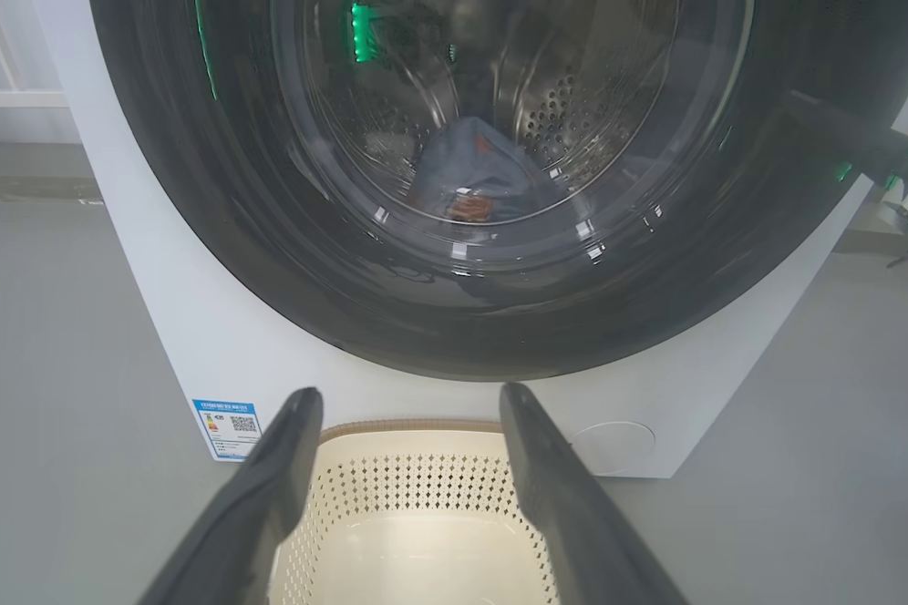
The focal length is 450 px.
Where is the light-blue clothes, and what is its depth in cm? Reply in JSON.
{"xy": [469, 173], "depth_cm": 44.1}
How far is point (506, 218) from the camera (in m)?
0.416
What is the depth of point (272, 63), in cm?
28.5
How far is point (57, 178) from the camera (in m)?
0.971
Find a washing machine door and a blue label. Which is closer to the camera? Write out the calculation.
Washing machine door: at (279, 229), depth ≈ 31.9 cm
Blue label: at (227, 426), depth ≈ 50.5 cm
Depths: 31.9 < 50.5
Closer: washing machine door
